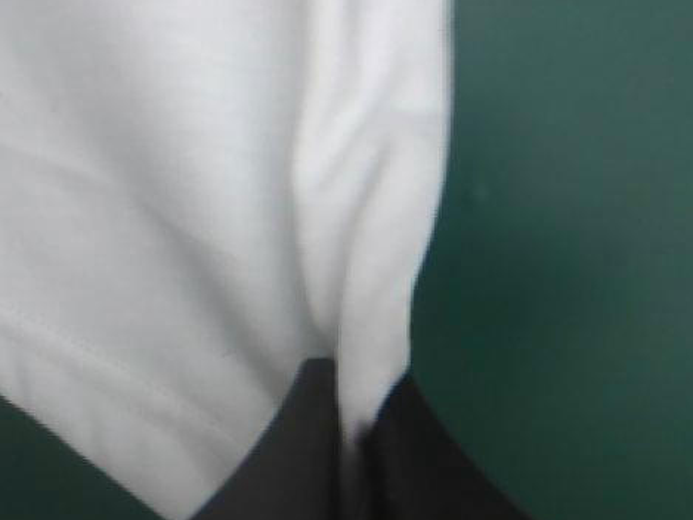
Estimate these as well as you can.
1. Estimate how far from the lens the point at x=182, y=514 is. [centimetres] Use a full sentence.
The point at x=182, y=514 appears at a camera distance of 18.5 centimetres.
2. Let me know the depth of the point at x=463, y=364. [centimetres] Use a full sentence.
The camera is separated from the point at x=463, y=364 by 18.8 centimetres.
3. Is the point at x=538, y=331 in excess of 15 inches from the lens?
No
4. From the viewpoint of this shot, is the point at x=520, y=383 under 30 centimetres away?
Yes
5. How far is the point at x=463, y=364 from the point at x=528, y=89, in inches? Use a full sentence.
The point at x=528, y=89 lies at a distance from the point at x=463, y=364 of about 2.8 inches.
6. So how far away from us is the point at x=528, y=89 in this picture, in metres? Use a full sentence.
From where the picture was taken, the point at x=528, y=89 is about 0.177 metres away.
